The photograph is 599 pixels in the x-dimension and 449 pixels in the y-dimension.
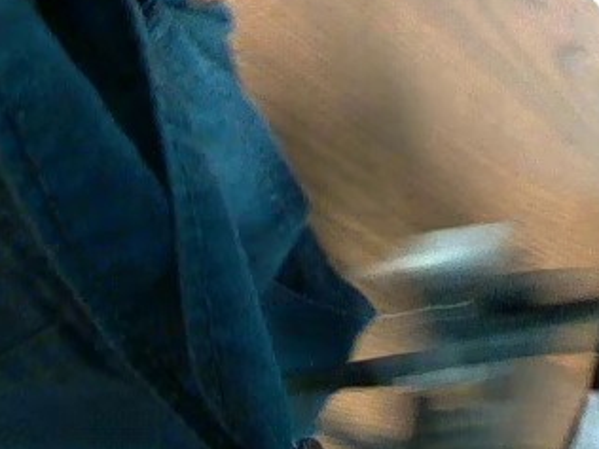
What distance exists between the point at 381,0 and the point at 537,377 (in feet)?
1.068

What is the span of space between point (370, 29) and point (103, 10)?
0.203 meters

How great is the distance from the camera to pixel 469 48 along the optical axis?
455mm

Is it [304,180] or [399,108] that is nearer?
[304,180]

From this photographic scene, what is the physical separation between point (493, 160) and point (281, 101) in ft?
0.685

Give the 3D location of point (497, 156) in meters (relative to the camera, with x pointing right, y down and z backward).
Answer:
(0.150, -0.052, -0.478)

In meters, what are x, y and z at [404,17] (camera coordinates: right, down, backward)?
(0.068, -0.134, -0.408)

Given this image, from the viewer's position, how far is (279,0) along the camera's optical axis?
339mm

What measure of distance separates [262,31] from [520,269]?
11.53 inches

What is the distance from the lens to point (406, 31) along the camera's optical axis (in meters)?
0.410

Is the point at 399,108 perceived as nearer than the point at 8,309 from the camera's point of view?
No

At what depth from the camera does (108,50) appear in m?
0.222

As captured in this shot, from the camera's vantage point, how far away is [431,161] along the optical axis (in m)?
0.424

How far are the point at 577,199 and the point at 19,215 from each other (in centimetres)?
50.8

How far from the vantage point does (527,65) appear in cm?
50.9

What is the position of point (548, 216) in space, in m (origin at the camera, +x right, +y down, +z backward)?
(0.210, -0.006, -0.528)

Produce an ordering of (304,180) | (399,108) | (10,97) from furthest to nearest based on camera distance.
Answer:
(399,108) → (304,180) → (10,97)

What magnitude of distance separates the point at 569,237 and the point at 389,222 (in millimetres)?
242

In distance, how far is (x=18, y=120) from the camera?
18.2 cm

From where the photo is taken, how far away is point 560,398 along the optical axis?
1.765ft

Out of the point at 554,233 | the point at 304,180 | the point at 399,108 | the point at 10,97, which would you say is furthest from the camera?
the point at 554,233

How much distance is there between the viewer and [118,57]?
223 millimetres

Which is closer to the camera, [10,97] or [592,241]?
[10,97]
